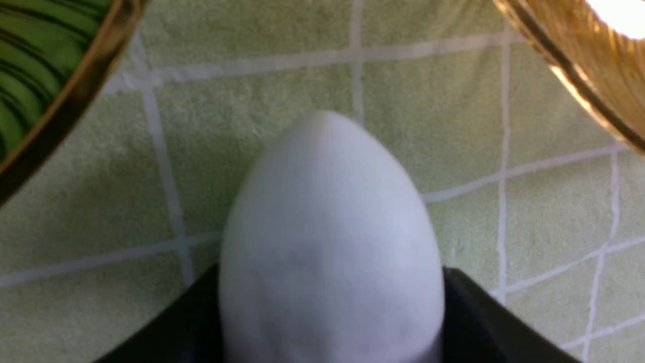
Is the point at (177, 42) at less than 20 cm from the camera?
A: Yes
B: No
A
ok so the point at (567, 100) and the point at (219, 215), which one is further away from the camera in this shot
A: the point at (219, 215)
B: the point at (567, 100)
B
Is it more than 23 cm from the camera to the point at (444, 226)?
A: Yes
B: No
B
